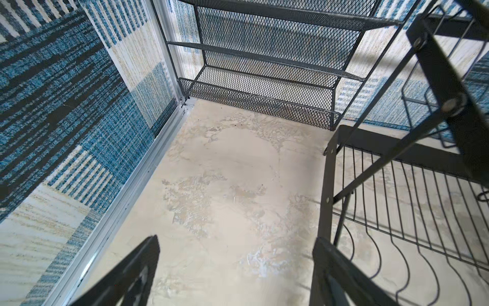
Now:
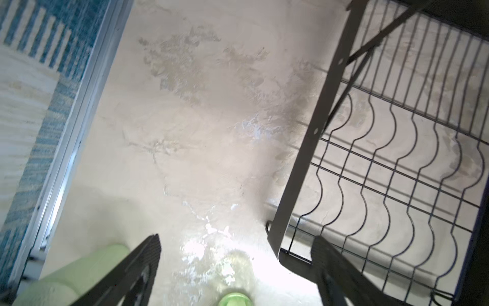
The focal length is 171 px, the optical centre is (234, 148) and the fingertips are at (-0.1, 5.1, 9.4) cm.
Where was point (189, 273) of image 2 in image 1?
out of view
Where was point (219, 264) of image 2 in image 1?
out of view
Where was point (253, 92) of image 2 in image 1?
[256, 223]
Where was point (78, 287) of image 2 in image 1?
out of view
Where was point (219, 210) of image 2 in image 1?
out of view
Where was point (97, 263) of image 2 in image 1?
out of view
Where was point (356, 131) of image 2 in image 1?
[368, 265]
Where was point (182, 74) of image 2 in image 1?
[194, 208]
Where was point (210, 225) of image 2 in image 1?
out of view
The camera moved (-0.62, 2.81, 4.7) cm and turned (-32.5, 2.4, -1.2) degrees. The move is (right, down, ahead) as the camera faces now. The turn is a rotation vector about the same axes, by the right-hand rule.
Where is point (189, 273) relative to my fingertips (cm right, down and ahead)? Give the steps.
In image 1: out of view, so can't triangulate
Estimated depth ~ 26.0 cm
Right of the camera ~ -6.8 cm
Down from the camera ~ 17.9 cm
From the fingertips = (right, down, depth) - fingertips = (-6.8, 17.9, 26.0) - (-0.1, 5.1, 9.4) = (-6.7, 12.8, 16.6) cm
Between the fingers? no
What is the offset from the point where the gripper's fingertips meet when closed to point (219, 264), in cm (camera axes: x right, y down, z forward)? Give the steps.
In image 1: out of view, so can't triangulate
Estimated depth ~ 26.2 cm
Right of the camera ~ -2.3 cm
Down from the camera ~ 16.6 cm
From the fingertips = (right, down, depth) - fingertips = (-2.3, 16.6, 26.2) - (-0.1, 5.1, 9.4) = (-2.2, 11.5, 16.8) cm
Between the fingers? no
